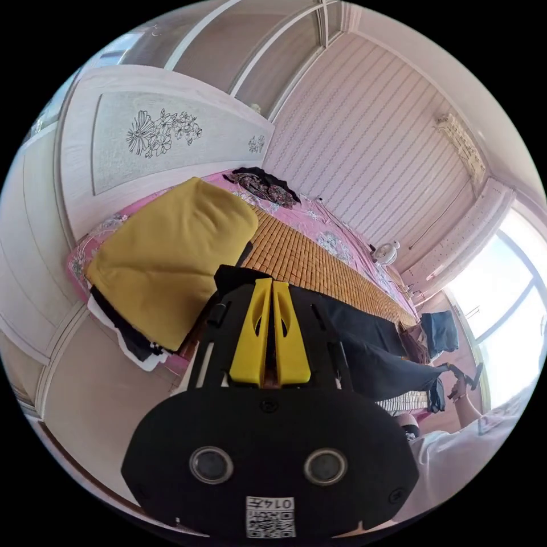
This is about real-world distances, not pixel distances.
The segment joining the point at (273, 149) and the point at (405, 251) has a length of 7.4 ft.
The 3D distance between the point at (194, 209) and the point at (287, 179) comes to 6.1 ft.
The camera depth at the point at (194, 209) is 0.8 ft.
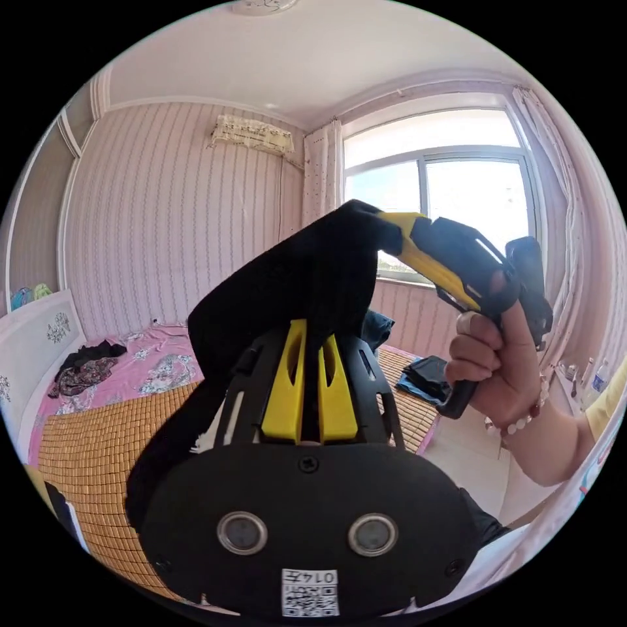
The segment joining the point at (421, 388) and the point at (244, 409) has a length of 2.7 ft.
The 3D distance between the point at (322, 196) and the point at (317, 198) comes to 0.3 ft.
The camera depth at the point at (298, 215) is 6.9 ft.
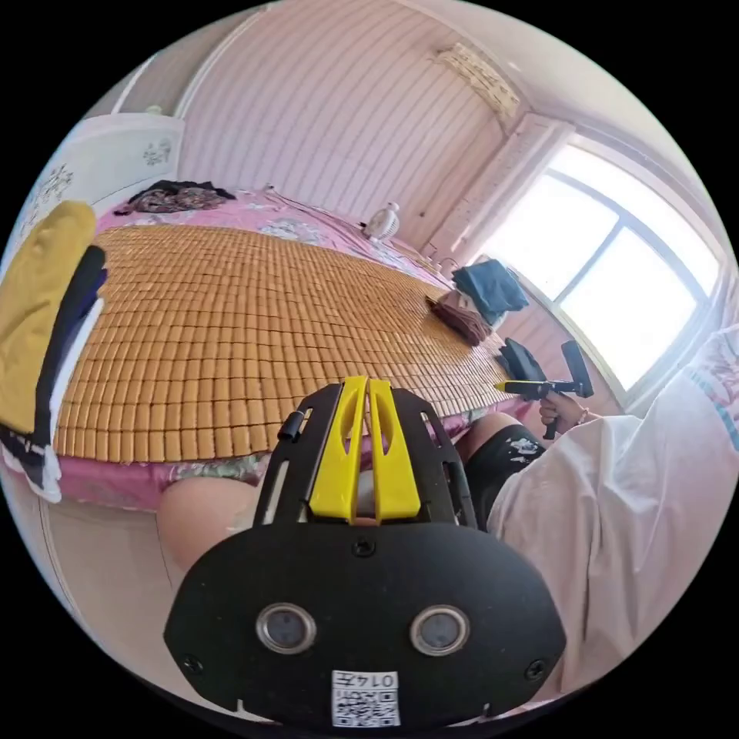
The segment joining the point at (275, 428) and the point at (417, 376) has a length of 1.2 ft.
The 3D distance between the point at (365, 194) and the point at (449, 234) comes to 3.2 ft.
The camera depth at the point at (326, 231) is 3.4 ft.
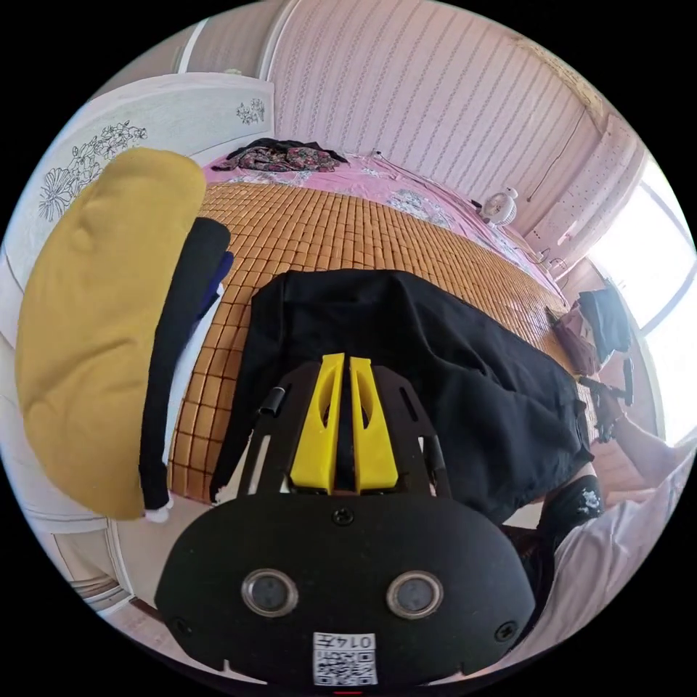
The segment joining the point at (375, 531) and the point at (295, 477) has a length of 0.1 ft.
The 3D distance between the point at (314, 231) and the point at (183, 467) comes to 1.7 ft.
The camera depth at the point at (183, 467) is 0.6 ft.
